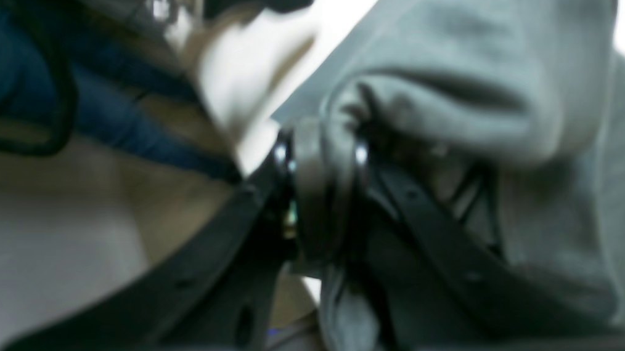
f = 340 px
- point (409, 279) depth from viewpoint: 6.9 cm.
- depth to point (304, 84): 26.1 cm.
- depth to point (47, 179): 139.0 cm.
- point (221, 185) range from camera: 127.6 cm.
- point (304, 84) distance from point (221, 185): 107.2 cm.
